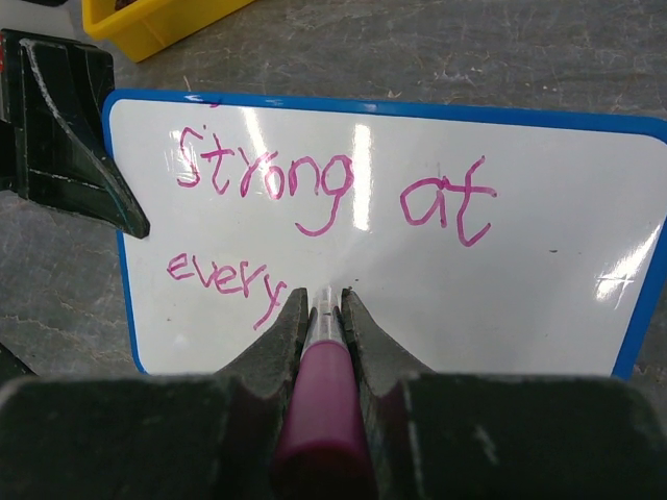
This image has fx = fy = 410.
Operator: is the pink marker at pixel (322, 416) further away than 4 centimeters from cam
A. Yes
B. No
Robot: A
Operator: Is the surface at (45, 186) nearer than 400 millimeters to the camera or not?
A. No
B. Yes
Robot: B
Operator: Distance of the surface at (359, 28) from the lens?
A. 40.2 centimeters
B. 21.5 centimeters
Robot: A
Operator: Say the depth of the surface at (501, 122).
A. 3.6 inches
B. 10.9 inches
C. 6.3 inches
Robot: C
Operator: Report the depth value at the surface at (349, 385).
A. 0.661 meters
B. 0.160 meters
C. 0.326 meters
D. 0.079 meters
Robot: D
